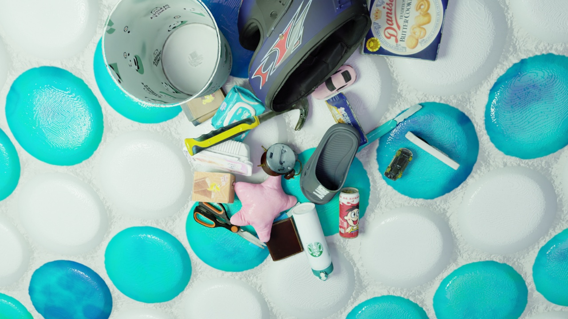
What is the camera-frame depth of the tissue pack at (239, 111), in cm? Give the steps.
Opposite edges: (245, 88), (215, 129)
Physical span parallel to the image plane: about 12.7 cm
Apparent span = sqrt((245 - 215)^2 + (129 - 88)^2) = 51 px
Focal length: about 410 px
Depth = focal length * physical span / apparent span = 410 * 12.7 / 51 = 102.1 cm
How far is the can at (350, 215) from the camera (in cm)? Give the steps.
Opposite edges: (349, 187), (348, 238)
Physical span parallel to the image plane: about 13.9 cm
Apparent span = sqrt((349 - 348)^2 + (238 - 187)^2) = 51 px
Depth = focal length * physical span / apparent span = 410 * 13.9 / 51 = 111.7 cm
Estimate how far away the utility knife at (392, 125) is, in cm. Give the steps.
Opposite edges: (358, 147), (421, 105)
Physical span parallel to the image plane: about 19.5 cm
Apparent span = sqrt((421 - 358)^2 + (147 - 105)^2) = 76 px
Depth = focal length * physical span / apparent span = 410 * 19.5 / 76 = 105.2 cm
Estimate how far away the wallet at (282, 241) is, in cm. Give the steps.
Opposite edges: (276, 221), (288, 257)
Physical span parallel to the image plane: about 10.6 cm
Apparent span = sqrt((288 - 276)^2 + (257 - 221)^2) = 38 px
Depth = focal length * physical span / apparent span = 410 * 10.6 / 38 = 114.4 cm
